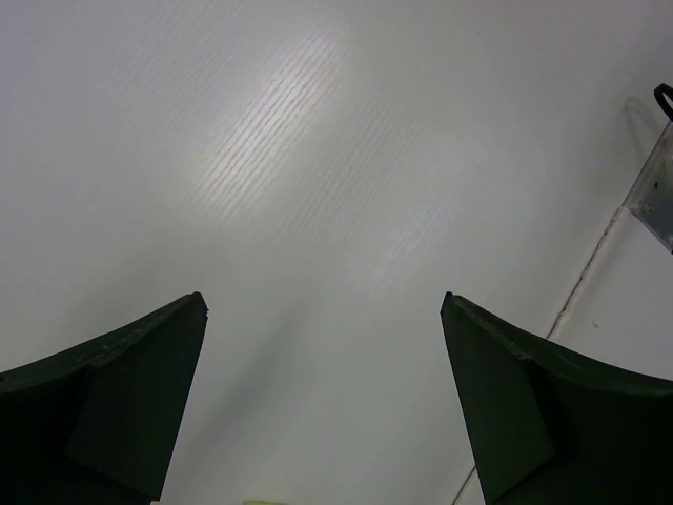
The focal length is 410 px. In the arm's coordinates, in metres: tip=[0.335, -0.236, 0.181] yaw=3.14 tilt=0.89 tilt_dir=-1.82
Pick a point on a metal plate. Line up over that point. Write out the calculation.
Metal plate: pixel (650, 197)
Going straight down, the gripper lands at: (266, 275)
Gap right in the image ≈ 0.400 m
Gap up in the image ≈ 0.069 m
Image right, in the arm's axes = (cos(yaw), sin(yaw)) = (cos(3.14), sin(3.14)) = (-1.000, 0.002)
Image up, in the arm's axes = (-sin(yaw), cos(yaw)) = (-0.002, -1.000)
Move = gap right × image right + gap up × image up = 0.400 × (-1.000, 0.002) + 0.069 × (-0.002, -1.000) = (-0.400, -0.068) m
Goal = tip + move = (0.335, -0.236) + (-0.400, -0.068) = (-0.065, -0.304) m
Length of the move = √((-0.400)² + (-0.068)²) = 0.406 m
Already lined up (within 0.02 m)? 0.406 ≥ 0.02, so no
